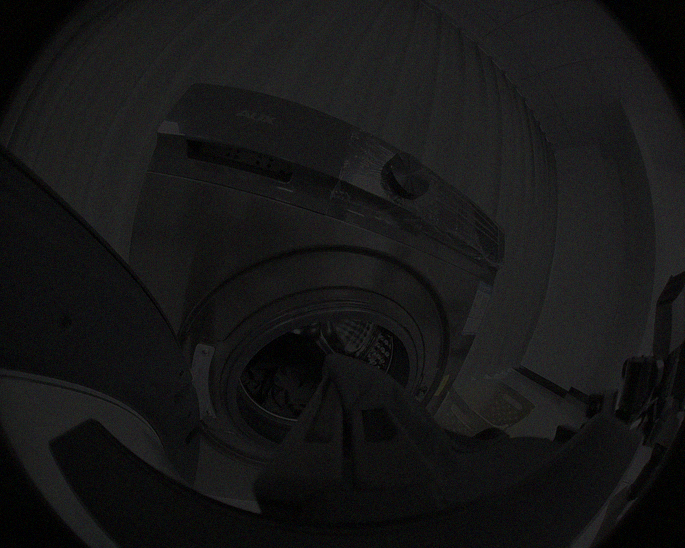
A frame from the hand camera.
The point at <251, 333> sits 197 mm from the camera.
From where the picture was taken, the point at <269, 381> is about 414 mm away.
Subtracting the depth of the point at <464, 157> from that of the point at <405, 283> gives -480 mm.
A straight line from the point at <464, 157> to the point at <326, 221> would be 983 mm long.
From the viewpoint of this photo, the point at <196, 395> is 157 mm away.
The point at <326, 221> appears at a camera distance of 193 mm.
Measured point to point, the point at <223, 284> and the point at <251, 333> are 65 mm apart.
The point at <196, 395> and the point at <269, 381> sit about 289 mm from each other.
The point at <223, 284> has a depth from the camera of 177 mm.
